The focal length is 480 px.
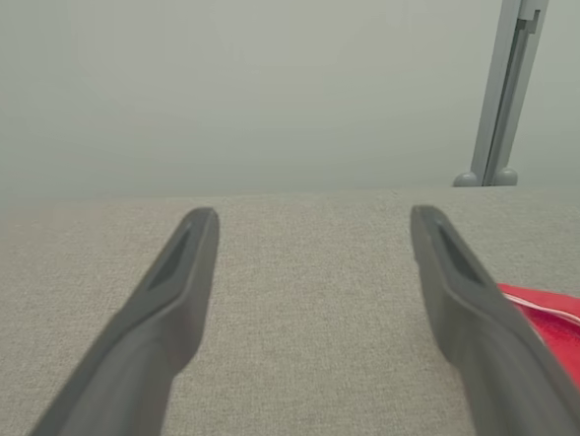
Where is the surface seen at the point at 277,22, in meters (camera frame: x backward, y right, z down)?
(-0.647, -0.017, -0.268)

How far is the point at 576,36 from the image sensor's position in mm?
685

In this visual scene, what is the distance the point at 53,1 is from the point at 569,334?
0.672m

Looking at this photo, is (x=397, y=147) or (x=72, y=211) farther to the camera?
(x=397, y=147)

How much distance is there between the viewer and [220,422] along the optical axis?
0.263 metres

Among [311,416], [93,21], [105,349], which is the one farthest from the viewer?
[93,21]

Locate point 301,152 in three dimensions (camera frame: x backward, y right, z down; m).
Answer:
(-0.751, 0.020, -0.103)

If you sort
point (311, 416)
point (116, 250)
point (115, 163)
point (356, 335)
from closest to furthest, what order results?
point (311, 416) < point (356, 335) < point (116, 250) < point (115, 163)

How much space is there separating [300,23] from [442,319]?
0.633 metres

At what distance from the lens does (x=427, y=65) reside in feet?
2.271

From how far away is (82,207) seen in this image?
492 millimetres

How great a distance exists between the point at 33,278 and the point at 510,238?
382 millimetres

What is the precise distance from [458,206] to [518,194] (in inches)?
3.12

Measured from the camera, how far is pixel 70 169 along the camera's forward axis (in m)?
0.739

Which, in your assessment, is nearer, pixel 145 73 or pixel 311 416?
pixel 311 416

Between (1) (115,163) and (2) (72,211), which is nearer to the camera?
(2) (72,211)

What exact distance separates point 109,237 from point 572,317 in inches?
14.01

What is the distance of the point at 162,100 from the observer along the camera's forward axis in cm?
69.4

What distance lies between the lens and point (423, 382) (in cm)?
27.6

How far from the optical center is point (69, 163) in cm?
73.4

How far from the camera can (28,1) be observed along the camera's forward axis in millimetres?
612

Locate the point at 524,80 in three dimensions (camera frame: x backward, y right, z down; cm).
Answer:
(-71.9, 36.8, -21.6)

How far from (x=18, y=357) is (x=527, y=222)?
1.335 ft
